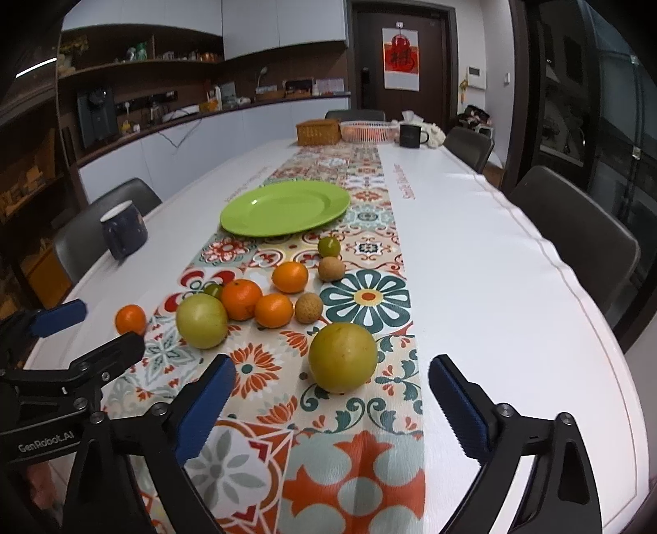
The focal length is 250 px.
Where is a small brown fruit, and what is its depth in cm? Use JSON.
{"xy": [308, 308], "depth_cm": 22.1}
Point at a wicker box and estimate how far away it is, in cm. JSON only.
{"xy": [320, 130], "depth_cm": 87.5}
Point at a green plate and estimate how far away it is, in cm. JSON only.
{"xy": [281, 208], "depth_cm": 42.4}
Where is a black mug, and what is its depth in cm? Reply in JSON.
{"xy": [124, 229], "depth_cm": 33.5}
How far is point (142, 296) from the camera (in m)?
0.275
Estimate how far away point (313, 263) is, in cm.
30.3
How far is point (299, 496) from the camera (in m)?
0.119
